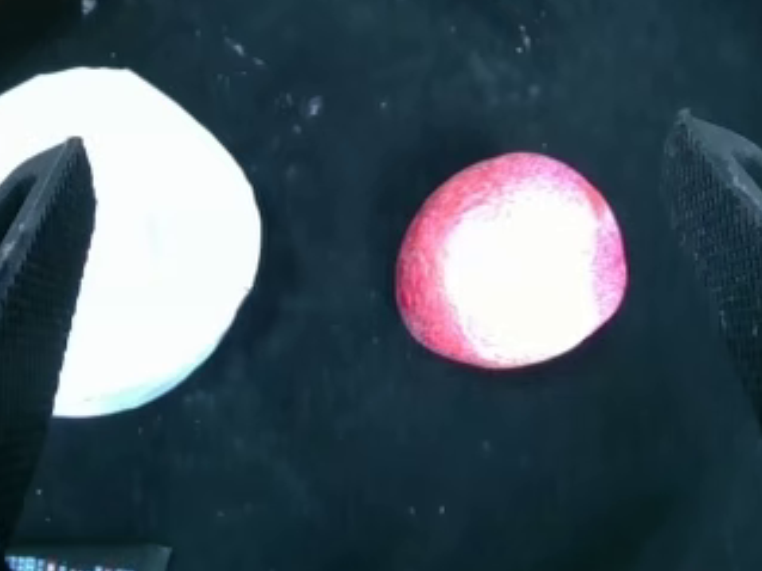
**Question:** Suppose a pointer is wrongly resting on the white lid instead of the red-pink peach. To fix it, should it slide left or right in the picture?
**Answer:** right

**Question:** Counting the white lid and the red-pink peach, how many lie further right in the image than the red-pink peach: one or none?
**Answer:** none

